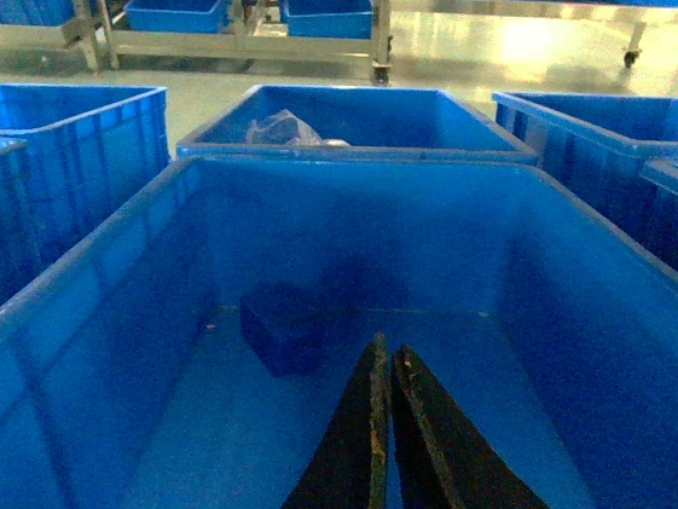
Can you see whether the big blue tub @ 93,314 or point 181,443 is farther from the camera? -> point 181,443
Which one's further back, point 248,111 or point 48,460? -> point 248,111
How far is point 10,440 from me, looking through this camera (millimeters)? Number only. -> 196
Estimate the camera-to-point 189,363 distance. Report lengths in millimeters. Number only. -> 422
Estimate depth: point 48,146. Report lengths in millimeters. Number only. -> 540
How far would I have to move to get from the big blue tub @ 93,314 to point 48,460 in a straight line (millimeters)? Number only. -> 73
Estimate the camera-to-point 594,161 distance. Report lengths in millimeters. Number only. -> 543
